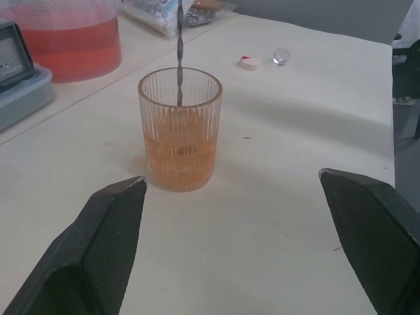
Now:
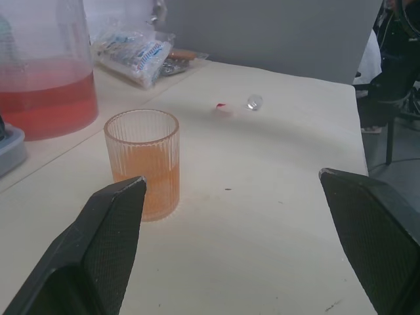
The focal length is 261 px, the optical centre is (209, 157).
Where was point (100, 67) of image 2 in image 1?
[123, 15]
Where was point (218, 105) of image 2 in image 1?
[242, 57]
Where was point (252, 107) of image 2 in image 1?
[278, 62]
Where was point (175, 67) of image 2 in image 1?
[200, 17]
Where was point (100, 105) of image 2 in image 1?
[124, 52]
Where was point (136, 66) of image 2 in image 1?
[160, 14]
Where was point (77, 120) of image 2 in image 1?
[101, 64]
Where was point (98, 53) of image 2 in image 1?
[122, 0]
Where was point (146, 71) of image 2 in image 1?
[170, 20]
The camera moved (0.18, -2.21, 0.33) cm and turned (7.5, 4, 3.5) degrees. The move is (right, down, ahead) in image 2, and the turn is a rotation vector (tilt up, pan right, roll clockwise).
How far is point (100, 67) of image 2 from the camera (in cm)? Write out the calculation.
Same point in image 1: (123, 15)
Lens distortion: small
Without the rotation = (123, 15) rotated by (-7.5, -4, -3.5) degrees = (101, 59)
Disparity in y = 59 - 67 = -8 px, too small to triangulate
Estimated depth ≈ 62.9 cm
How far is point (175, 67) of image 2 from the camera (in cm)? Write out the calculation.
Same point in image 1: (200, 17)
Lens distortion: small
Without the rotation = (200, 17) rotated by (-7.5, -4, -3.5) degrees = (176, 59)
Disparity in y = 59 - 67 = -8 px, too small to triangulate
Estimated depth ≈ 62.2 cm
